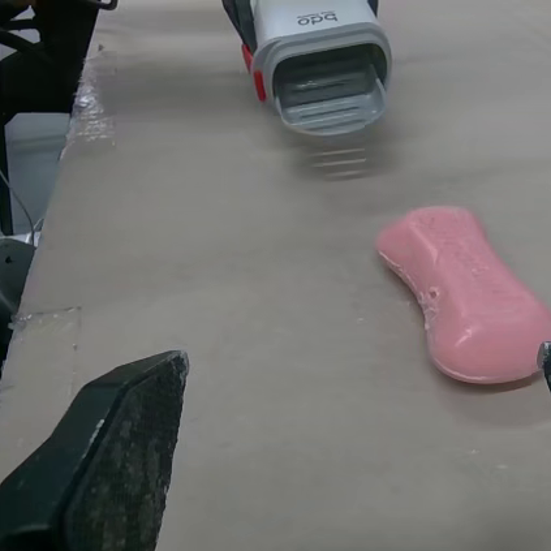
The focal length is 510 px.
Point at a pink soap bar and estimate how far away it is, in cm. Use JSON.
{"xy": [486, 324], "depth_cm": 16.1}
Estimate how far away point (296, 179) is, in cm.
26.9
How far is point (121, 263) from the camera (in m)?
0.224
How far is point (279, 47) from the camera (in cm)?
24.1
